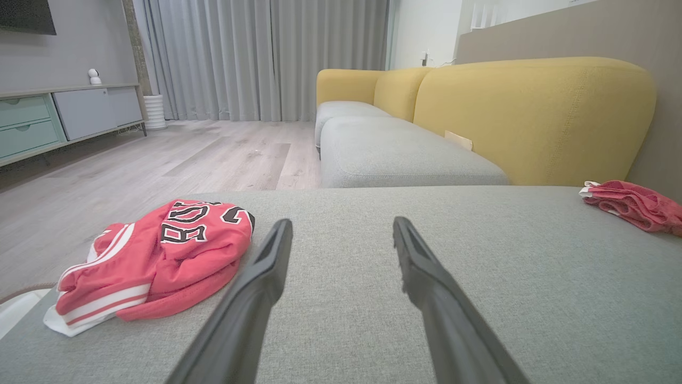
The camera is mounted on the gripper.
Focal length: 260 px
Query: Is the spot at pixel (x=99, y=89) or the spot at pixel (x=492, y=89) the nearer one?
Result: the spot at pixel (x=492, y=89)
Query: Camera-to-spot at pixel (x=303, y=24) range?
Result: roughly 3.32 m
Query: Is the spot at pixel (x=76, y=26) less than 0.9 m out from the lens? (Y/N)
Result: N
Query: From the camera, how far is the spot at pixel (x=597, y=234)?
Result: roughly 0.38 m
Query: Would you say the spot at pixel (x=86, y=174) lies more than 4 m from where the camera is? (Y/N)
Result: N
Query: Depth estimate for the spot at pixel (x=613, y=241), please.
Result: roughly 0.36 m
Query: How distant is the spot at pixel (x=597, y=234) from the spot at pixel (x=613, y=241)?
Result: roughly 0.02 m
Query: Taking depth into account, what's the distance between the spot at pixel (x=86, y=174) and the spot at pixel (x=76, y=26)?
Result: roughly 1.62 m
